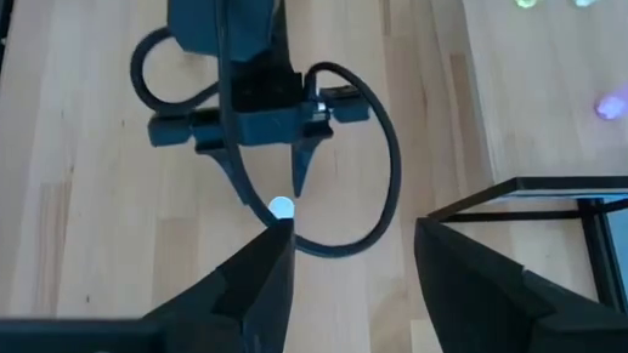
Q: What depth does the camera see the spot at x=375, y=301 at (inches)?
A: About 18 in.
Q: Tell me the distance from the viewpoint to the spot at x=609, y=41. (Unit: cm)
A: Its depth is about 40 cm.
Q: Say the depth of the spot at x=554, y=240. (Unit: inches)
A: Looks like 19 in.
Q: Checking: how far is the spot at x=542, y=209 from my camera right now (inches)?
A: Depth: 20 in.
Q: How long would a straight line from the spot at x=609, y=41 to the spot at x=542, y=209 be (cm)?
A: Best guess: 21 cm.
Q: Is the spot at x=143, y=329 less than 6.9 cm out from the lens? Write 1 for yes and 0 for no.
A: 1
